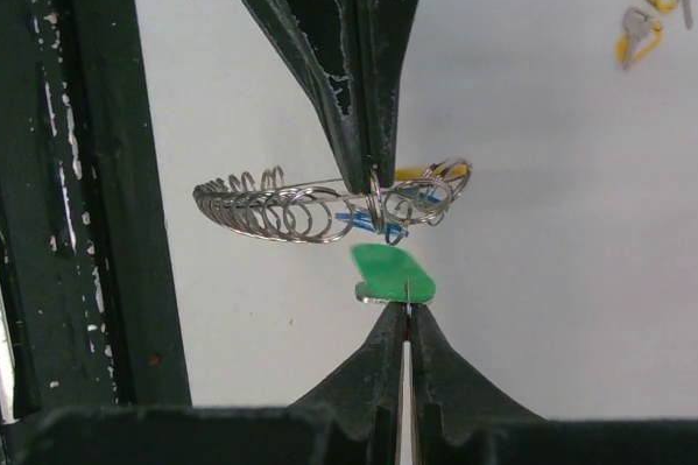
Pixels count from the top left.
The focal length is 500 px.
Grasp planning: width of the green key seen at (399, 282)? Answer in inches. My estimate is 0.8 in.
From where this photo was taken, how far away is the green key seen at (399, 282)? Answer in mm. That's 145 mm.
